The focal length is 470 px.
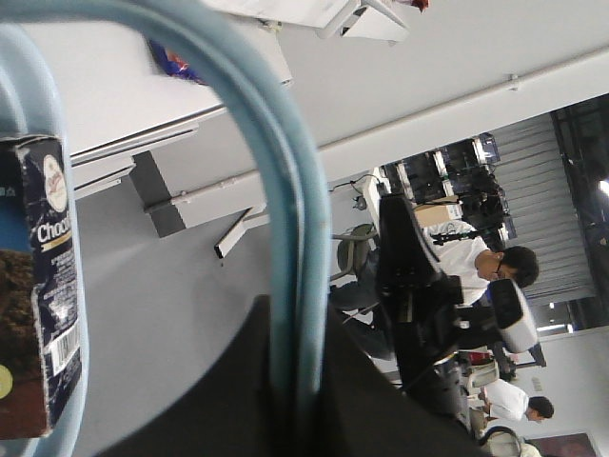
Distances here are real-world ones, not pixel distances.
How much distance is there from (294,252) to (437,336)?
0.36 m

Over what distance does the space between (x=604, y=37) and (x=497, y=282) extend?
1034mm

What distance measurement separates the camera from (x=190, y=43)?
8.0cm

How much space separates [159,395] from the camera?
1.46 m

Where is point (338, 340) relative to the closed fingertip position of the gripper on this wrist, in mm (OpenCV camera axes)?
(8, -6, -34)

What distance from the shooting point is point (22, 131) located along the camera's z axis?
0.662 feet

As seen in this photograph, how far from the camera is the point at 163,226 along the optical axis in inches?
63.77

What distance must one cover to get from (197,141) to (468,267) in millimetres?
1317

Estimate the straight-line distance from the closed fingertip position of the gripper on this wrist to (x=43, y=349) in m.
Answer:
0.13

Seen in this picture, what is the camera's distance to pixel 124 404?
133.3 cm

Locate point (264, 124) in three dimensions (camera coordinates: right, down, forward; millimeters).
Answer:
(-5, -15, 84)

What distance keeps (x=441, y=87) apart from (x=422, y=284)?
0.98 metres

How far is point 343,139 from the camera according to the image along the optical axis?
1.37 metres

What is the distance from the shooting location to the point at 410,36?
122.7 centimetres

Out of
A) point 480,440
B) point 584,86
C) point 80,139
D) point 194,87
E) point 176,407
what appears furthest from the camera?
point 584,86

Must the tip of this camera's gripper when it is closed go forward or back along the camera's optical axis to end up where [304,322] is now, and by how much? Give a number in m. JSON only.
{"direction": "back", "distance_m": 0.030}

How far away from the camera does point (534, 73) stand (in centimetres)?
119.6

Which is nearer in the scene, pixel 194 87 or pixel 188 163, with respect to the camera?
pixel 194 87

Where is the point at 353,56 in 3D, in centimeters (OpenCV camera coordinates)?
(16.1, -40.4, 126.2)

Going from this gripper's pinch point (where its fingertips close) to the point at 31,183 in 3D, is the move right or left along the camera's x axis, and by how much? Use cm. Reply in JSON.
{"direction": "left", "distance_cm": 10.6}

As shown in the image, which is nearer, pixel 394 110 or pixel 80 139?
pixel 80 139

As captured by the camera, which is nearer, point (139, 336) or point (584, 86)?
point (584, 86)

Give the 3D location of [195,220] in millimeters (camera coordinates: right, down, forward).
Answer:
(-330, 44, 1583)

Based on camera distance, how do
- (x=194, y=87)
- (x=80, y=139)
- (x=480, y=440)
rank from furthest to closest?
1. (x=194, y=87)
2. (x=480, y=440)
3. (x=80, y=139)

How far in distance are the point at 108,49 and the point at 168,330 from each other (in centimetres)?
119.2

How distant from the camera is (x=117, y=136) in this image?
516mm

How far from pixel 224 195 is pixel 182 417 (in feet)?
4.83
